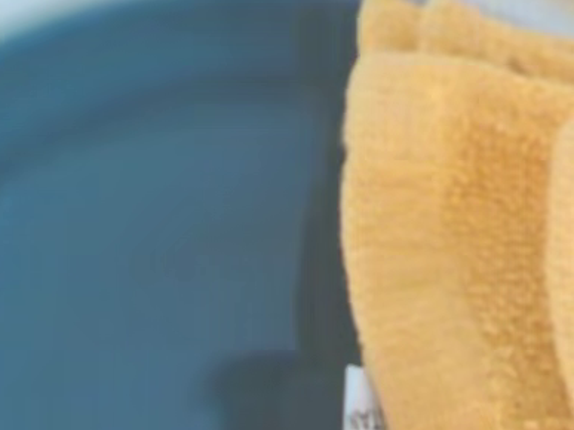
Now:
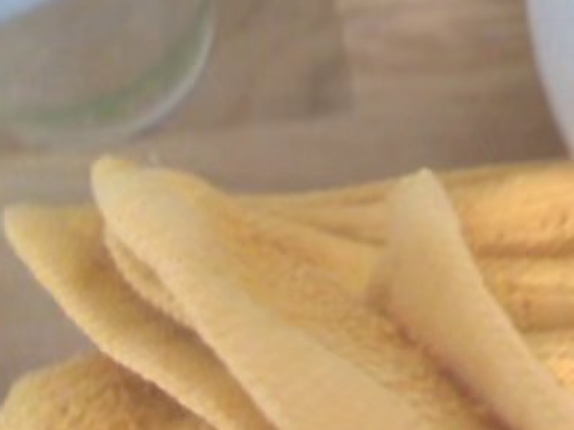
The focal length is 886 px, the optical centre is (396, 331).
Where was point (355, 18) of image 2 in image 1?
out of view
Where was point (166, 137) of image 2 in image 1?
out of view
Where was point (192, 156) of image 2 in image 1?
out of view
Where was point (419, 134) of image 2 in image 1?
out of view
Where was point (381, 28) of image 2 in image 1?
out of view
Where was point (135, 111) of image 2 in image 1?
out of view
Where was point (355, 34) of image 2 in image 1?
out of view
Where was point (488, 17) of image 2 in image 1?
out of view
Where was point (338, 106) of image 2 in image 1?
out of view
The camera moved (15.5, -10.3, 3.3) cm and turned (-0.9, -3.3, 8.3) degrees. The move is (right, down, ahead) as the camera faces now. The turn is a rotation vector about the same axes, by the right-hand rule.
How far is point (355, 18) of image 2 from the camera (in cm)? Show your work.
Match in image 1: out of view, so can't triangulate
Estimated depth ≈ 19.4 cm
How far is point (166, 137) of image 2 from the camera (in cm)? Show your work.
Match in image 1: out of view, so can't triangulate
Estimated depth ≈ 18.7 cm
